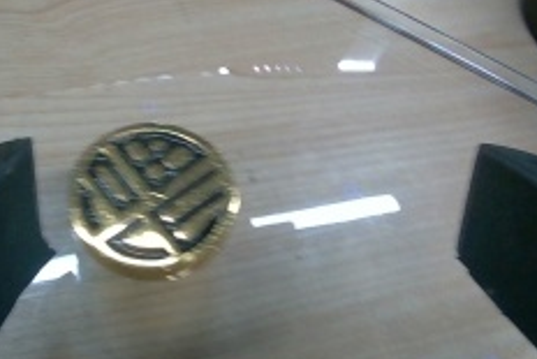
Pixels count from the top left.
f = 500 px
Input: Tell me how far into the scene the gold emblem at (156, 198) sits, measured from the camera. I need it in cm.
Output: 9.9
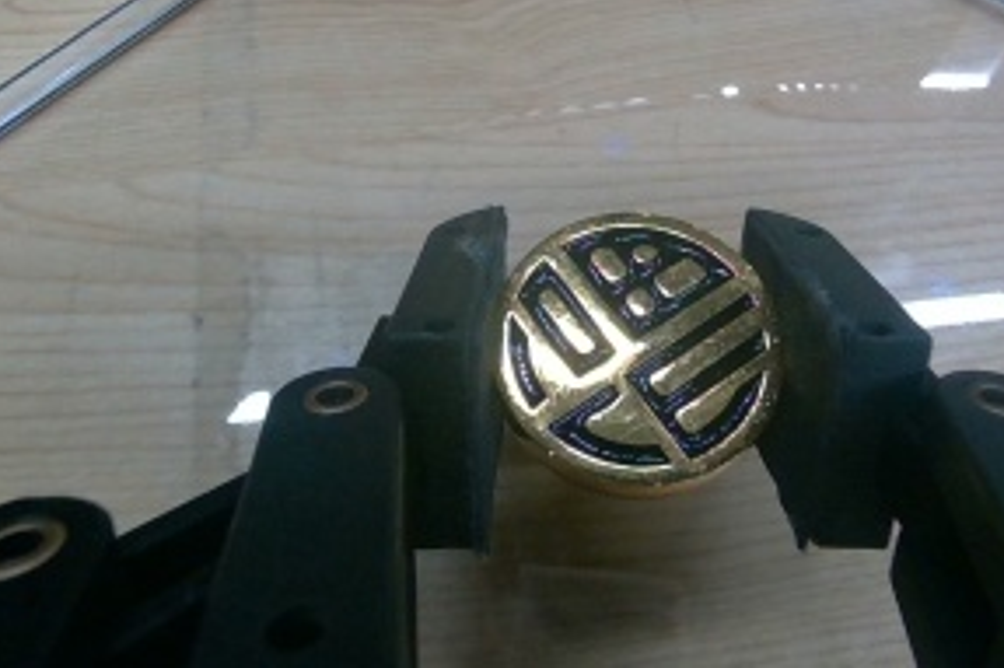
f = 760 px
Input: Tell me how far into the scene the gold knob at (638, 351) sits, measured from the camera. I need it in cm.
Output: 7.5
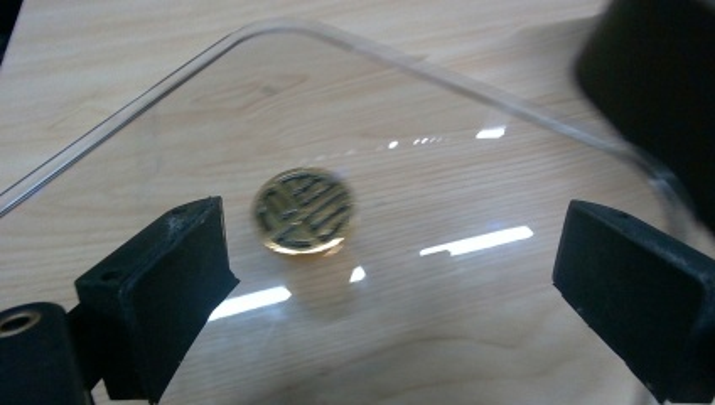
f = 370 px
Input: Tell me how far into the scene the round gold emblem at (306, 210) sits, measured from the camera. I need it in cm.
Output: 11.8
